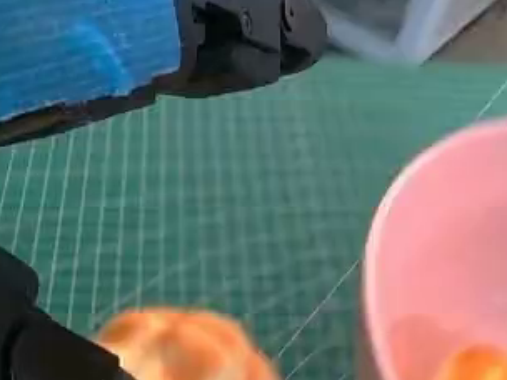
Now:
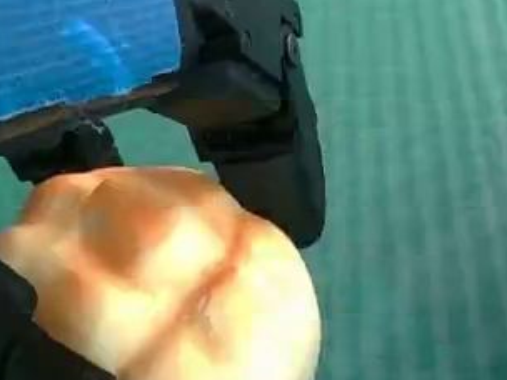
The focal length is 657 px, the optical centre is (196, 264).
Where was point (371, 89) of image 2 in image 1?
[226, 206]
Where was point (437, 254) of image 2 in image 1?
[277, 347]
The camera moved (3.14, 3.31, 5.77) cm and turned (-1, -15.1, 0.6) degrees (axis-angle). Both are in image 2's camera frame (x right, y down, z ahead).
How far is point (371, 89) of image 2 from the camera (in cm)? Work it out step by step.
In image 1: (226, 206)
Lens distortion: small
Corrected for the turn = (226, 206) rotated by (1, 15.1, -0.6) degrees = (405, 190)
Parallax in y = 190 − 89 = 101 px
Pixels from centre = 190 − 264 = -74 px
Depth = (focal length × move down − pixels from centre × move ahead) / parallax = (657 × 3.31 − (-74) × 5.77) / 101 = (2174.67 − (-426.98)) / 101 = 2601.65 / 101 = 25.8 cm
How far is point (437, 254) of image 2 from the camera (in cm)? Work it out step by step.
In image 1: (277, 347)
Lens distortion: small
Corrected for the turn = (277, 347) rotated by (1, 15.1, -0.6) degrees = (464, 339)
Parallax in y = 339 − 254 = 85 px
Pixels from centre = 339 − 264 = 75 px
Depth = (focal length × move down − pixels from centre × move ahead) / parallax = (657 × 3.31 − 75 × 5.77) / 85 = (2174.67 − 432.75) / 85 = 1741.92 / 85 = 20.5 cm
